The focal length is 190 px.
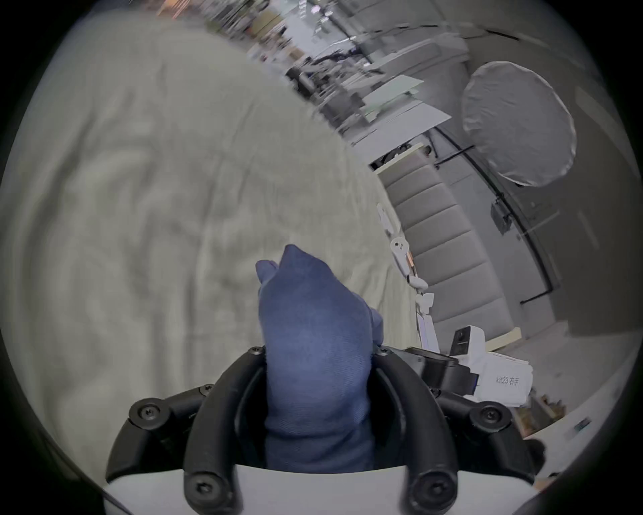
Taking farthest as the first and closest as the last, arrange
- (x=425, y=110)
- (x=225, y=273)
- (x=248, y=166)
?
(x=425, y=110), (x=248, y=166), (x=225, y=273)

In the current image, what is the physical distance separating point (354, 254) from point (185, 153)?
14.70 inches

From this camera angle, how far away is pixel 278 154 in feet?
1.11

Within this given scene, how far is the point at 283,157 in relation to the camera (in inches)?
13.63

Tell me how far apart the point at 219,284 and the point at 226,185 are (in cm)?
12.6

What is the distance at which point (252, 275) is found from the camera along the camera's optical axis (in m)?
0.20

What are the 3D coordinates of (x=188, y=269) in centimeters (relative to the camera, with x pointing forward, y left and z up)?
(14.1, 11.7, -1.0)

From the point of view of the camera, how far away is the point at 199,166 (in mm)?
181

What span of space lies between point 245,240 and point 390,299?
431mm

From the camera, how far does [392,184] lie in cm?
103.8

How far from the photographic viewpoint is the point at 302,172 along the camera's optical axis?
388 mm

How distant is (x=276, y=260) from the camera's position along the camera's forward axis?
0.23 metres

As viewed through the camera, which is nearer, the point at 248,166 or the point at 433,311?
the point at 248,166

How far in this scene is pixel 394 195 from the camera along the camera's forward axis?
1.00 m

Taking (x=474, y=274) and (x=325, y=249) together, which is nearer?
(x=325, y=249)

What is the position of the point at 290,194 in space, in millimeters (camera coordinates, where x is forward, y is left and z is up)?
(316, 55, 110)

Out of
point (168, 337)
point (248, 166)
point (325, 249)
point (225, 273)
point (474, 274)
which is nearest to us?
point (168, 337)

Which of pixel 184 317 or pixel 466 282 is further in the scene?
pixel 466 282

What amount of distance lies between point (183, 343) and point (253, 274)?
103mm

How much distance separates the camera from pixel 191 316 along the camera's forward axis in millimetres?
131

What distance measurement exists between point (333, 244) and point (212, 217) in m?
0.24

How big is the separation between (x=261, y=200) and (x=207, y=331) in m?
0.18

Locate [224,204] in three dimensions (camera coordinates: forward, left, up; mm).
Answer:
(198, 113, 63)
